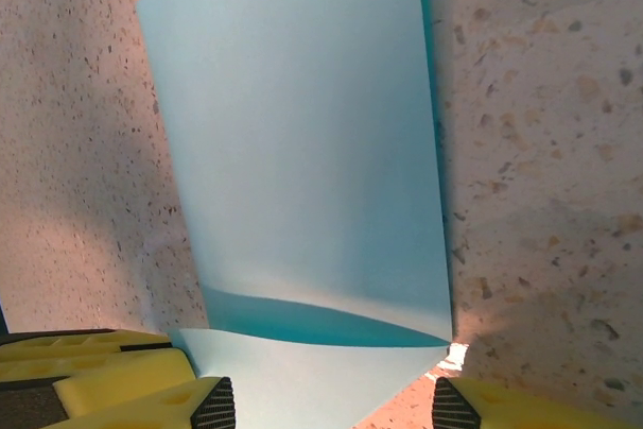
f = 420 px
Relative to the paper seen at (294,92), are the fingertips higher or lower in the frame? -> lower
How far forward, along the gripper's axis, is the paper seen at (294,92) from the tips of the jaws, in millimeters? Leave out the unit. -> 45
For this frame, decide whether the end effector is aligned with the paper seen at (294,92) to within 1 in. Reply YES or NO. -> NO
